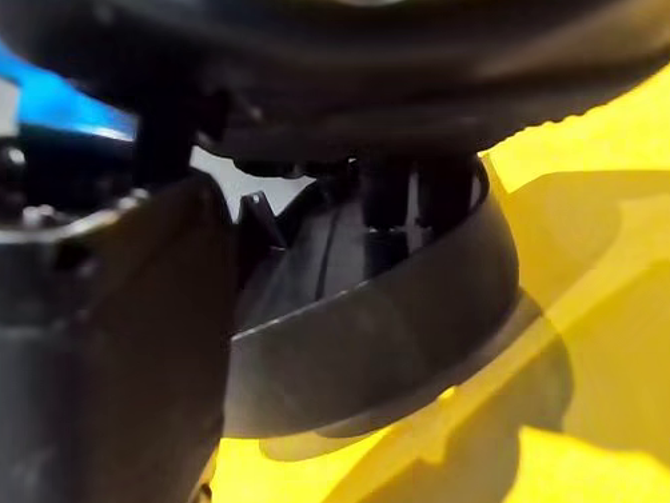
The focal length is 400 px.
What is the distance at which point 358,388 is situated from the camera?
0.291ft

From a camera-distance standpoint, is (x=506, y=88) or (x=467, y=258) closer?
(x=506, y=88)

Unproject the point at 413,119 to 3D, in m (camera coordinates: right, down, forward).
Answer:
(0.012, -0.020, 0.062)

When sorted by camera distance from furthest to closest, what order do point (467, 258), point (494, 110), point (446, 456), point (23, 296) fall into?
point (446, 456) → point (467, 258) → point (494, 110) → point (23, 296)

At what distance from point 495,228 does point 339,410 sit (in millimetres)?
58

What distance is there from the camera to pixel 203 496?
0.068 m

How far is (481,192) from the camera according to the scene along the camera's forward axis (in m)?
0.109

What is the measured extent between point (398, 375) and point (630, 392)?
6.4 cm

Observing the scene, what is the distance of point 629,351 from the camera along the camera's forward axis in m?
0.109

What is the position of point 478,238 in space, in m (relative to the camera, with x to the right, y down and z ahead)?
(0.034, -0.003, 0.096)

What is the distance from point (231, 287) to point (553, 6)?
5.5cm

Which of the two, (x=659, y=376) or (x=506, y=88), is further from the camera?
(x=659, y=376)

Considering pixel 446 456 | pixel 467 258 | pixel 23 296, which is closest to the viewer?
pixel 23 296

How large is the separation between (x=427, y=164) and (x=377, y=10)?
2.55 inches

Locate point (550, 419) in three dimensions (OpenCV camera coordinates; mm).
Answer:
(59, 46, 111)

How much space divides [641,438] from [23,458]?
0.122m

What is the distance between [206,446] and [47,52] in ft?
0.194

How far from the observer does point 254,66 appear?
1.97 inches

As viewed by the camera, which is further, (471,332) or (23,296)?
(471,332)

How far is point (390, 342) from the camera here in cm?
8.6

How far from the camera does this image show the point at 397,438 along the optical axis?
13.2cm

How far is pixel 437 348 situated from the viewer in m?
0.089

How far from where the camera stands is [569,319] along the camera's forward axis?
12.4 centimetres
